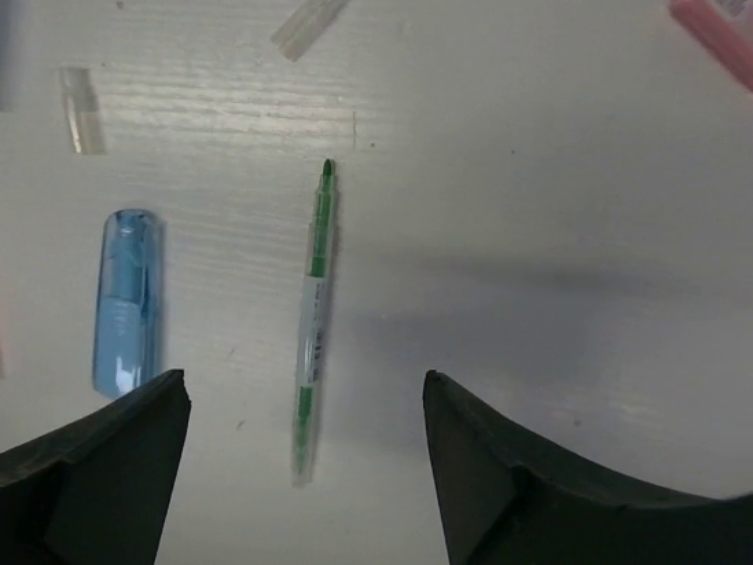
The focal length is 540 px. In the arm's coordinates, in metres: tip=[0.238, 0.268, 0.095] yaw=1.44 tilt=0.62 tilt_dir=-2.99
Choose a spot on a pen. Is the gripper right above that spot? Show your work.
Pen: at (315, 303)
Where the gripper would land: (350, 311)
Gap right in the image ≈ -0.015 m
Gap up in the image ≈ 0.003 m
Image right, in the arm's axes = (cos(yaw), sin(yaw)) = (cos(1.44), sin(1.44)) = (0.130, 0.991)
Image up, in the arm's axes = (-sin(yaw), cos(yaw)) = (-0.991, 0.130)
Move = gap right × image right + gap up × image up = -0.015 × (0.130, 0.991) + 0.003 × (-0.991, 0.130) = (-0.005, -0.014) m
New position = tip + move = (0.238, 0.268) + (-0.005, -0.014) = (0.233, 0.254) m
Distance to move = √((-0.005)² + (-0.014)²) = 0.015 m
Lined up (within 0.02 m)? 0.015 < 0.02, so yes
